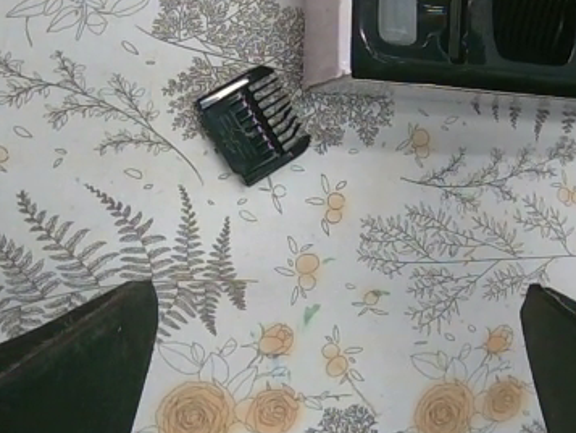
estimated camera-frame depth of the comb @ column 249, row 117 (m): 0.311
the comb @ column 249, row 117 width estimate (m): 0.045
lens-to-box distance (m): 0.319
